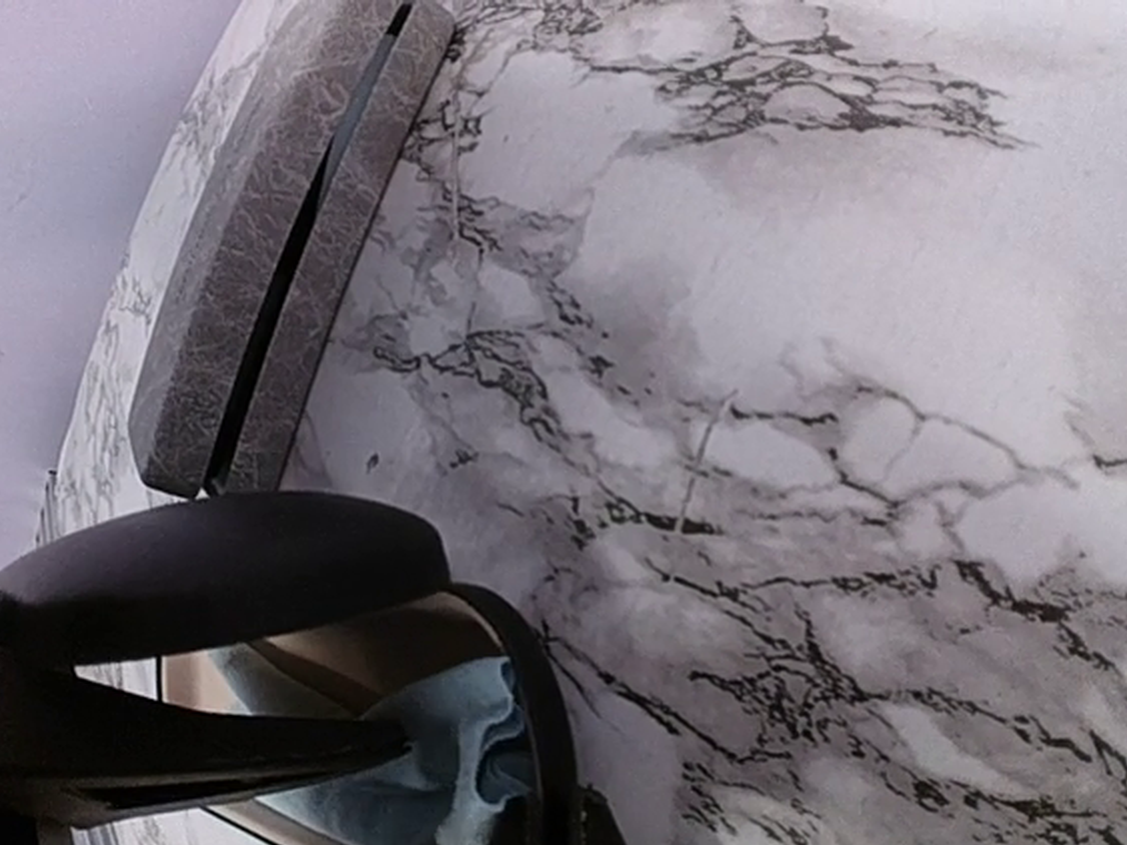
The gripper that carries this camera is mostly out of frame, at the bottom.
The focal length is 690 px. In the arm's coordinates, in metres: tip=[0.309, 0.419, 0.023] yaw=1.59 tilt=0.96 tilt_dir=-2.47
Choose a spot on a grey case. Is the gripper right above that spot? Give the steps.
Grey case: pixel (349, 69)
Going straight down, the gripper lands at: (555, 825)
Offset right in the image ≈ -0.053 m
Offset up in the image ≈ 0.171 m
Image right, in the arm's axes = (cos(yaw), sin(yaw)) = (cos(1.59), sin(1.59)) = (-0.019, 1.000)
Image up, in the arm's axes = (-sin(yaw), cos(yaw)) = (-1.000, -0.019)
Move = offset right × image right + offset up × image up = -0.053 × (-0.019, 1.000) + 0.171 × (-1.000, -0.019) = (-0.170, -0.056) m
Goal = tip + move = (0.309, 0.419) + (-0.170, -0.056) = (0.139, 0.363) m
Distance to move = √((-0.170)² + (-0.056)²) = 0.179 m
Lined up (within 0.02 m)? 0.179 ≥ 0.02, so no
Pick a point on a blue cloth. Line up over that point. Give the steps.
Blue cloth: pixel (437, 799)
Going straight down, the gripper lands at: (555, 825)
Offset right in the image ≈ -0.028 m
Offset up in the image ≈ 0.000 m
Image right, in the arm's axes = (cos(yaw), sin(yaw)) = (cos(1.59), sin(1.59)) = (-0.019, 1.000)
Image up, in the arm's axes = (-sin(yaw), cos(yaw)) = (-1.000, -0.019)
Move = offset right × image right + offset up × image up = -0.028 × (-0.019, 1.000) + 0.000 × (-1.000, -0.019) = (0.001, -0.028) m
Goal = tip + move = (0.309, 0.419) + (0.001, -0.028) = (0.310, 0.391) m
Distance to move = √(0.001² + (-0.028)²) = 0.028 m
Lined up to begin with (within 0.02 m)? 0.028 ≥ 0.02, so no
